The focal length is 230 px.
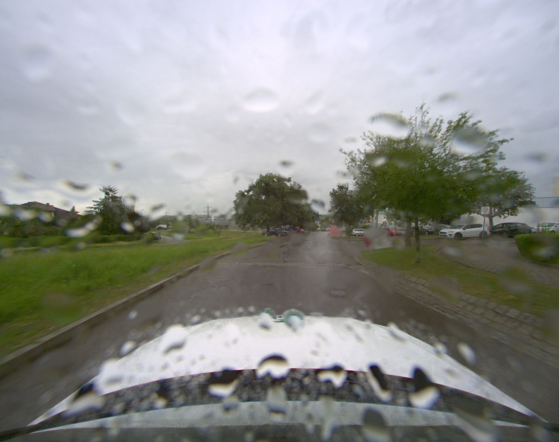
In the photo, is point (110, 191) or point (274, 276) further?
point (110, 191)

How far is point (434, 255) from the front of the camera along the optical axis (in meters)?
9.83

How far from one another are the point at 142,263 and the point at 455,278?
9.07m

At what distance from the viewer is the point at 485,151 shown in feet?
20.8

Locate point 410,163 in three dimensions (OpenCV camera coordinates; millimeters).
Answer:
(4107, -1784, 7295)

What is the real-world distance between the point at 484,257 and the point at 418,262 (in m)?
4.86

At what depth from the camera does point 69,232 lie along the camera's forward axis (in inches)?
2013

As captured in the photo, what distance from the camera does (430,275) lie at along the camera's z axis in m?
6.30

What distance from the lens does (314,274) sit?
7.77 metres

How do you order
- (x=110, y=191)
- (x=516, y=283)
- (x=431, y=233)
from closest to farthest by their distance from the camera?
(x=516, y=283) → (x=431, y=233) → (x=110, y=191)

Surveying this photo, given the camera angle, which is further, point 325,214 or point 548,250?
point 325,214

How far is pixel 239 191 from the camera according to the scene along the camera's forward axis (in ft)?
106

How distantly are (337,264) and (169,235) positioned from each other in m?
72.4

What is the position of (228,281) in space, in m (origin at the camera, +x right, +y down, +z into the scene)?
(-1.45, 1.71, 6.51)

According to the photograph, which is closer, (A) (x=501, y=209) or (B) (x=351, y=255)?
(B) (x=351, y=255)

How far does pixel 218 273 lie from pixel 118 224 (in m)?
60.0

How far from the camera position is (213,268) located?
879cm

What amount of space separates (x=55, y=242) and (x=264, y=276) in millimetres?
59161

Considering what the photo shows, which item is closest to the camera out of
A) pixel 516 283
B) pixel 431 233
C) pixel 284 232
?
pixel 516 283

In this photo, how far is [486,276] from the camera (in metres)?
6.11

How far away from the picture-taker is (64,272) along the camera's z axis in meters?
5.74

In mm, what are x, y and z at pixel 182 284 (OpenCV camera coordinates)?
(-2650, 1702, 6202)

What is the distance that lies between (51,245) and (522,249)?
6501 cm
